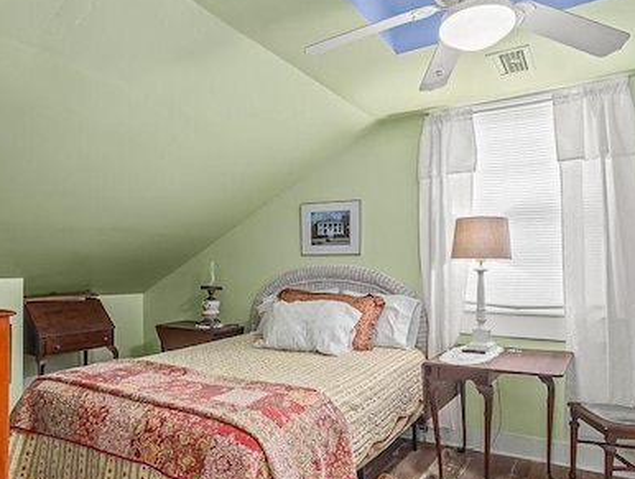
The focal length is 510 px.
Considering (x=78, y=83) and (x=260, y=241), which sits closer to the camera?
(x=78, y=83)

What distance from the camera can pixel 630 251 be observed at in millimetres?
3030

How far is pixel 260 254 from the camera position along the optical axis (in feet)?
14.5

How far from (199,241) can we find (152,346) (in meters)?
1.35

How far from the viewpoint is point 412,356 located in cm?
330

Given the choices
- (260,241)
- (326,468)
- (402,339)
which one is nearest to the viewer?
(326,468)

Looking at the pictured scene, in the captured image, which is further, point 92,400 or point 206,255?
point 206,255

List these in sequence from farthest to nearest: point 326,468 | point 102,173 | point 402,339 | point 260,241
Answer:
point 260,241
point 402,339
point 102,173
point 326,468

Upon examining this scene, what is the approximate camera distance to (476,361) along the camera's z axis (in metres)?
2.86

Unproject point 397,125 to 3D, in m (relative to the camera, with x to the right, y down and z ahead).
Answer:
(0.59, -0.84, 3.87)

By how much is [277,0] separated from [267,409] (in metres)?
1.67

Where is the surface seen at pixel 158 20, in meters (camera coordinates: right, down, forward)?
(-0.67, -0.92, 2.17)

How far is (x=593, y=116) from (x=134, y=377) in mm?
3021

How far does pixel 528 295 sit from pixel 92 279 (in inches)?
133

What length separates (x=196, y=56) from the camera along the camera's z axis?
8.10ft

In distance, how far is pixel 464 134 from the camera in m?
3.55

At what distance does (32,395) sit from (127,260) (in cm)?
190

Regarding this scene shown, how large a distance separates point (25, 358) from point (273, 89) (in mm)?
2856

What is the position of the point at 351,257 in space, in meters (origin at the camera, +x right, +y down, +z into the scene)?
(0.26, 0.15, 4.00)

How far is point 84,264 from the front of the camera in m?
3.86

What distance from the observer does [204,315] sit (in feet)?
14.0

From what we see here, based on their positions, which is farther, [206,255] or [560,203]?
[206,255]

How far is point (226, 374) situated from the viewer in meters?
2.61
